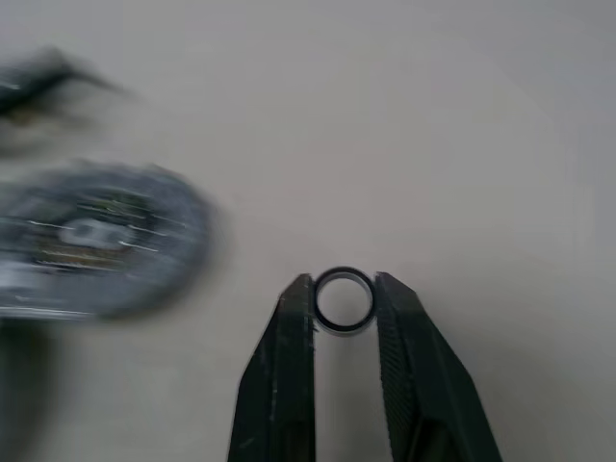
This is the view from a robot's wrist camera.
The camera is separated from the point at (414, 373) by 2.6 inches.
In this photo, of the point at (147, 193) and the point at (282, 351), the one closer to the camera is the point at (282, 351).
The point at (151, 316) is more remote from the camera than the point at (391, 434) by 1.9 inches.
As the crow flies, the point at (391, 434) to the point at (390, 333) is 0.8 inches.
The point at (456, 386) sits 2.6 inches from the camera.
